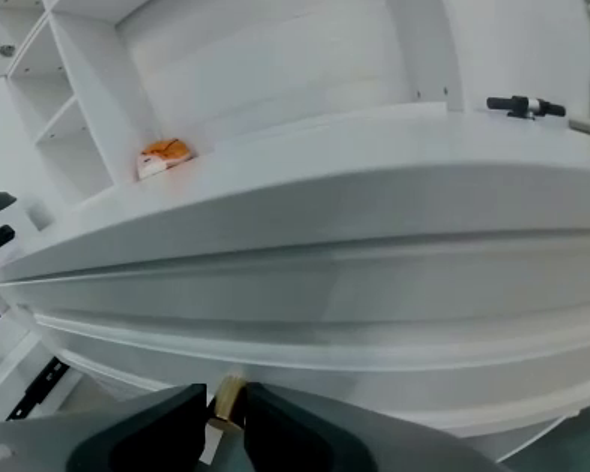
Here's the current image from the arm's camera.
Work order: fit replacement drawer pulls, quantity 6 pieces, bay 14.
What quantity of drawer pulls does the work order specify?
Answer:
6 pieces
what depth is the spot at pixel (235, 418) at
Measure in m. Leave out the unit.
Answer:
0.077
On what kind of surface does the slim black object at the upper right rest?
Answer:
A white furniture ledge
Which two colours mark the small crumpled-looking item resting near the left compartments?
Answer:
Orange and white
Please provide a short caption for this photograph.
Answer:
A black-fingered gripper holds a small gold-toned piece in front of a white furniture unit with open compartments.
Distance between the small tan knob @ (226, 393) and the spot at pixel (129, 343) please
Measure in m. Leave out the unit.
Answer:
0.069
